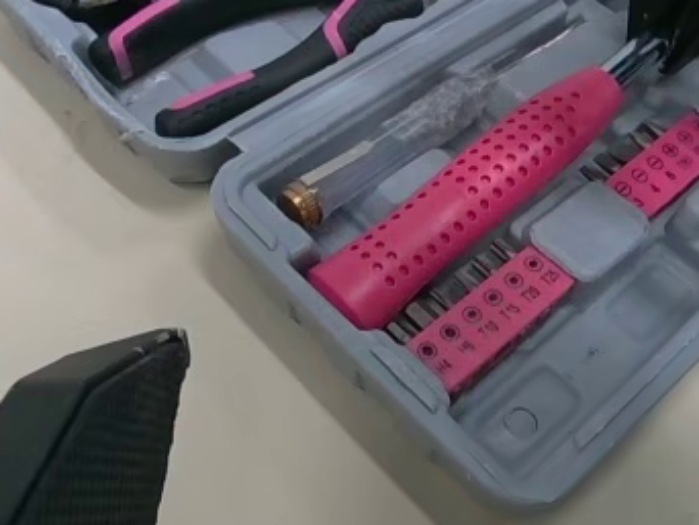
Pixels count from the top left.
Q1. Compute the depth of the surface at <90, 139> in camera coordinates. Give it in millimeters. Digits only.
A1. 242

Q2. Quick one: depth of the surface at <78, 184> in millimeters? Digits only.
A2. 233

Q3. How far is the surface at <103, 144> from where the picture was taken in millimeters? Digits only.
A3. 241

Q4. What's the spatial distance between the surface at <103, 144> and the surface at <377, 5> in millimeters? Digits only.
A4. 93

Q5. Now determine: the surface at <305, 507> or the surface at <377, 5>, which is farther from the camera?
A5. surface at <377, 5>

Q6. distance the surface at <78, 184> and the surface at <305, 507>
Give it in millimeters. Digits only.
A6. 114

